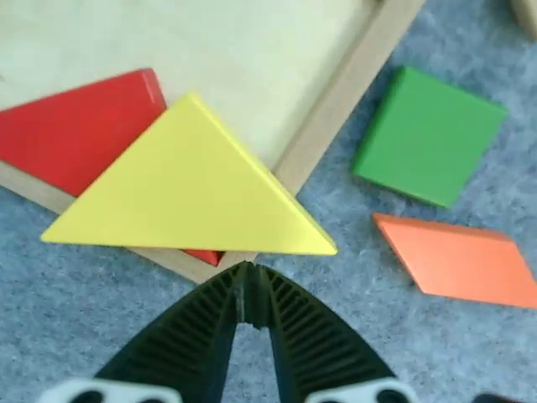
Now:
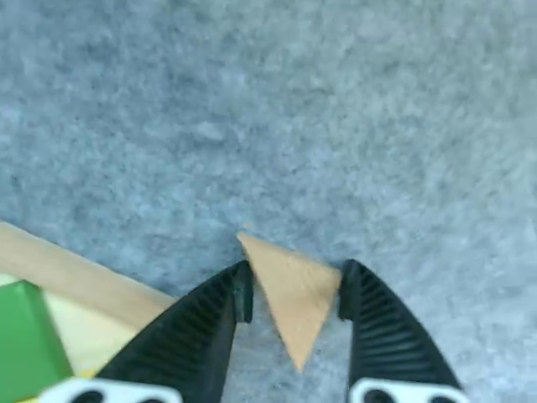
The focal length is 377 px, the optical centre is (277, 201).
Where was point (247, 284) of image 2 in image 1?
on the gripper
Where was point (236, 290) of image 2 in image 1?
on the gripper
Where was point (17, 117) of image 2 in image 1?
out of view
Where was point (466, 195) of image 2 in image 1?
out of view
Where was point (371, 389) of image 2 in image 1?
on the gripper
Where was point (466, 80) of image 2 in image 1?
out of view
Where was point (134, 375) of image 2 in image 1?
on the gripper
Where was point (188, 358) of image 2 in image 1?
on the gripper
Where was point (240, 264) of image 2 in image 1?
on the gripper
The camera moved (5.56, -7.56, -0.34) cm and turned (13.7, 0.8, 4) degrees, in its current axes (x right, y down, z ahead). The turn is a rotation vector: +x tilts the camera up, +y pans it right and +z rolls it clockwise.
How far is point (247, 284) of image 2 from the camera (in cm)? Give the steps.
In image 1: it moves with the camera, so can't triangulate
Estimated depth ≈ 11.1 cm
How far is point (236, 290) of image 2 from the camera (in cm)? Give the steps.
In image 1: it moves with the camera, so can't triangulate
Estimated depth ≈ 10.8 cm
